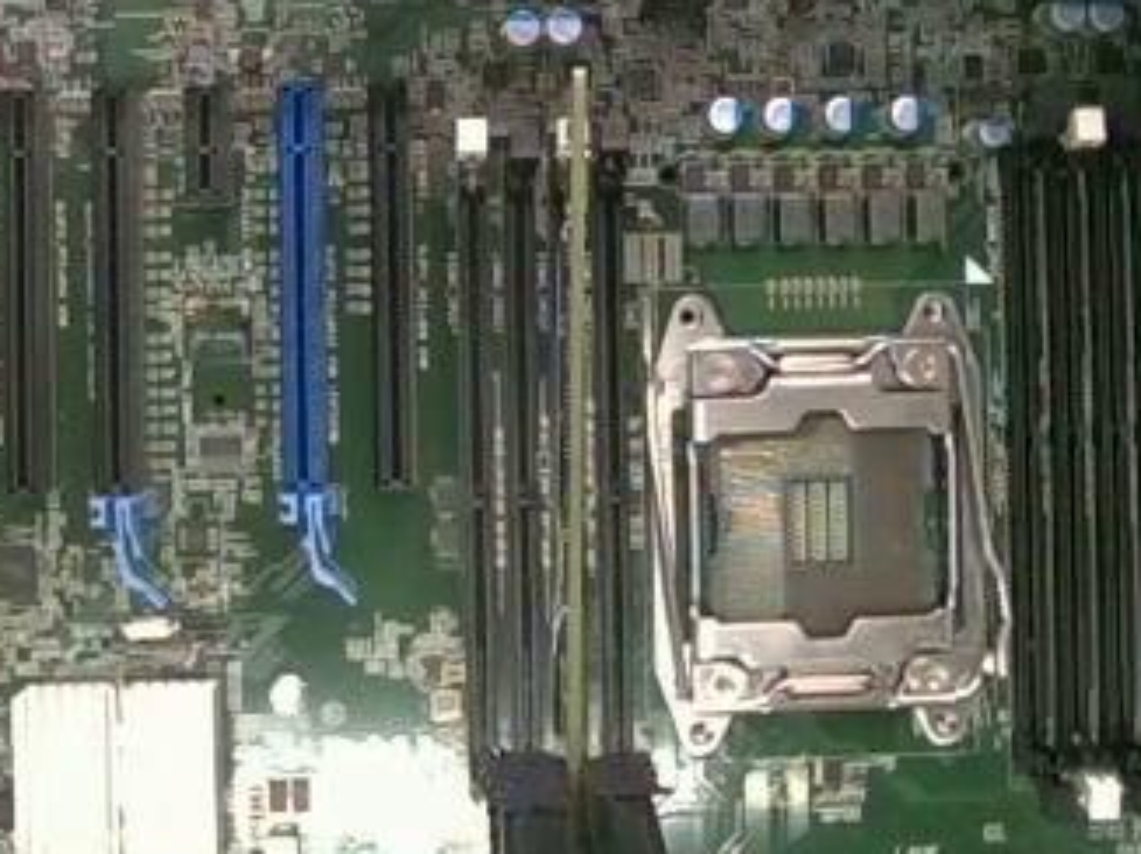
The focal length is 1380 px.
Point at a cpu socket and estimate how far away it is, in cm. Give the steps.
Position in the image: (831, 575)
Edge pixels: (821, 336), (833, 707)
Apparent size = sqrt((833 - 821)**2 + (707 - 336)**2) = 371 px
Actual size ~ 8.3 cm
Depth = focal length * actual size / apparent size = 1380 * 8.3 / 371 = 30.9 cm
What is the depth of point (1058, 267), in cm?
31.5
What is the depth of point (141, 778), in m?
0.301
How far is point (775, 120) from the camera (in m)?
0.312
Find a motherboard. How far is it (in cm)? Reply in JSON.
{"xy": [232, 390], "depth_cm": 31.0}
